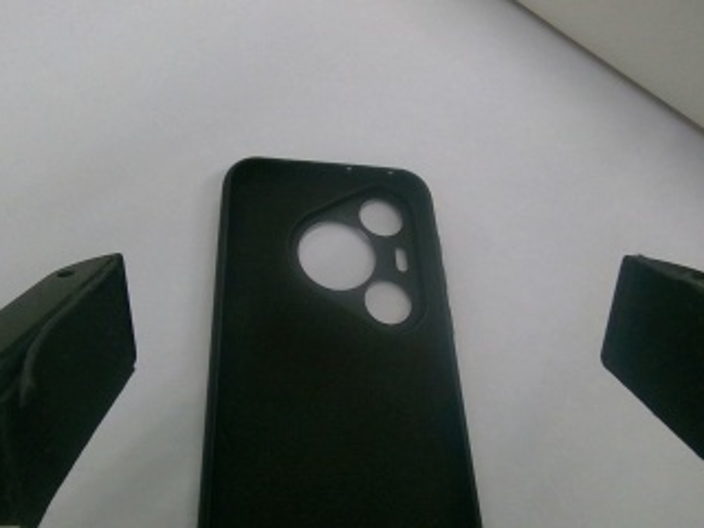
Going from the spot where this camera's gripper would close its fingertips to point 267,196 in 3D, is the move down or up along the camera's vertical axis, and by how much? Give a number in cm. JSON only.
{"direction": "up", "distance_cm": 2.8}

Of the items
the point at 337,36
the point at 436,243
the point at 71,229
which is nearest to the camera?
the point at 71,229

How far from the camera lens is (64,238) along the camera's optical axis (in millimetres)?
155

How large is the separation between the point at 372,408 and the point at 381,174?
93 millimetres

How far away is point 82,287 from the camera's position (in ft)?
0.243

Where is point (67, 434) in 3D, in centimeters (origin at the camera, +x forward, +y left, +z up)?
(6.6, 4.2, -2.5)

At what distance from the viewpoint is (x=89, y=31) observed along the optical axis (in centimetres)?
20.1

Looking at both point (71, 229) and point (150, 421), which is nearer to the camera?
point (150, 421)

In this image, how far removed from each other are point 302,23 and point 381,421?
192 millimetres

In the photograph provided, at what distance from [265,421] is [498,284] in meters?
0.103

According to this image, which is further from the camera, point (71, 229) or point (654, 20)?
point (654, 20)

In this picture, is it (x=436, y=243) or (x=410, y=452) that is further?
(x=436, y=243)

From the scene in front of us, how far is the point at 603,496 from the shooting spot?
0.529ft

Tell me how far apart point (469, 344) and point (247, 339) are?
7.9 centimetres

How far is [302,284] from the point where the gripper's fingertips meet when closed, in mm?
59

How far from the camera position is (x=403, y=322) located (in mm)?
171

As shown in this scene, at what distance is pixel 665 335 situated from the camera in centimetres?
8.3

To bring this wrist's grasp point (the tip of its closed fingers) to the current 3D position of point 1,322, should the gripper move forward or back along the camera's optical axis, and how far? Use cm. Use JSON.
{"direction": "back", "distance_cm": 5.0}

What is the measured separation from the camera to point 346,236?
18.3 cm

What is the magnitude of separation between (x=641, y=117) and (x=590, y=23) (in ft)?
0.188

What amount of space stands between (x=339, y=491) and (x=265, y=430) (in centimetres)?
2.8

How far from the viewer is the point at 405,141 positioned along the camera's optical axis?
0.704 feet

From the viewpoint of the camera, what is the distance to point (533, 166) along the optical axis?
0.743ft

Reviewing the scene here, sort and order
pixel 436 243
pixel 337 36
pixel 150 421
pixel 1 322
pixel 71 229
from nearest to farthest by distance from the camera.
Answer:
pixel 1 322, pixel 150 421, pixel 71 229, pixel 436 243, pixel 337 36

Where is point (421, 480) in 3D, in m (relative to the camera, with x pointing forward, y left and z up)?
(0.145, -0.021, -0.065)

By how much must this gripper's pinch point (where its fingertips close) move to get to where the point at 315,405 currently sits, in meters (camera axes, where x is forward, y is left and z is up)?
(0.037, 0.013, -0.042)

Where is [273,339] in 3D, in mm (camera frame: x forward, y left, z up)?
(156, 26, -25)
